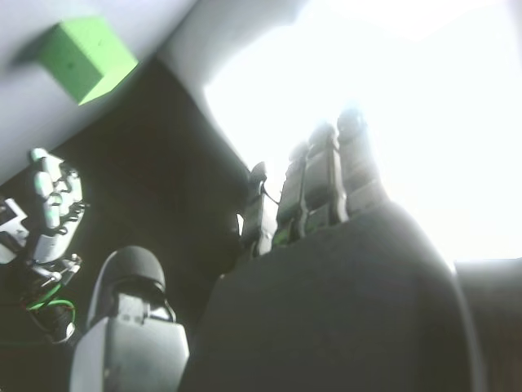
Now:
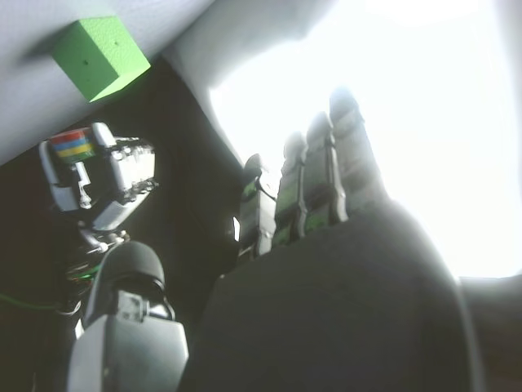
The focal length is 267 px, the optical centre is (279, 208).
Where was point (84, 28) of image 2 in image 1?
[65, 30]
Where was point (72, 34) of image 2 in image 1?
[55, 37]
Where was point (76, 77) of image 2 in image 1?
[63, 80]
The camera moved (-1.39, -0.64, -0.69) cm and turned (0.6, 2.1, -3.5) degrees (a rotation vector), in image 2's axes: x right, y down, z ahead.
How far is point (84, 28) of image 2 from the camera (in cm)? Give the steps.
In image 1: (65, 30)
Lens distortion: small
Corrected for the turn = (65, 30) rotated by (-0.6, -2.1, 3.5) degrees = (62, 15)
Parallax in x = 62 - 84 = -22 px
Pixels from centre = 62 - 279 = -217 px
Depth = (focal length × move right - pixels from centre × move ahead) / parallax = (267 × (-1.39) - (-217) × (-0.69)) / (-22) = (-371.13 - 149.73) / (-22) = -520.86 / (-22) = 23.7 cm
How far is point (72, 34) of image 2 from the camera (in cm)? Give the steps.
In image 1: (55, 37)
Lens distortion: too large to triangulate
Estimated depth ≈ 23.3 cm
